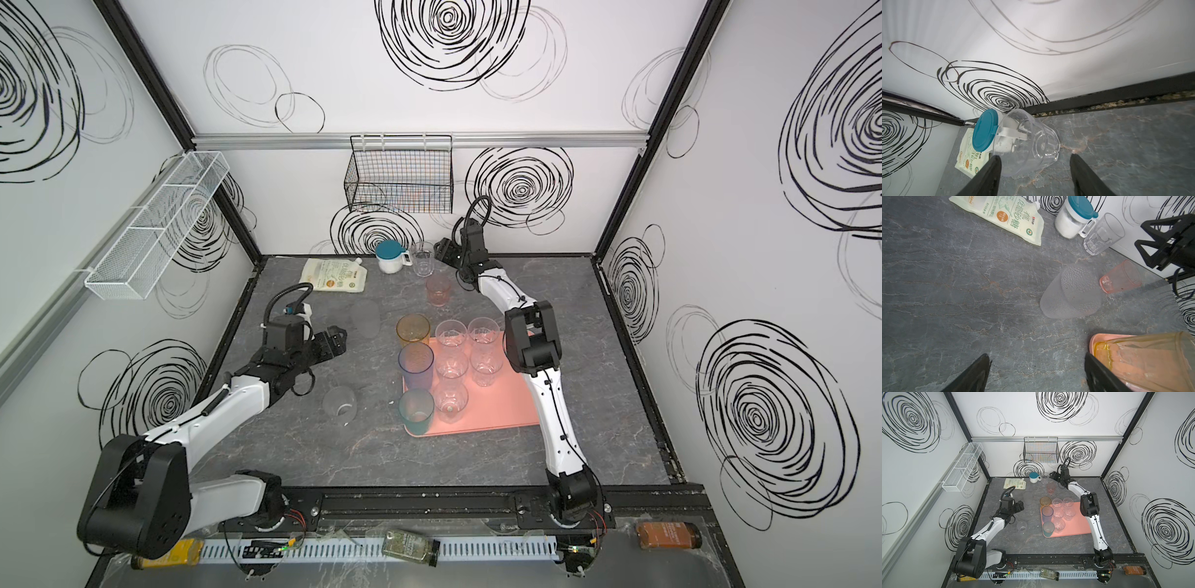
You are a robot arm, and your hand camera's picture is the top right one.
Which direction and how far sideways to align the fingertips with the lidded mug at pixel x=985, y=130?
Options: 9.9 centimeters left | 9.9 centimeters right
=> 9.9 centimeters left
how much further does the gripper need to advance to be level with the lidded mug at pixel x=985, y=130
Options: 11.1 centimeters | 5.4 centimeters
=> 11.1 centimeters
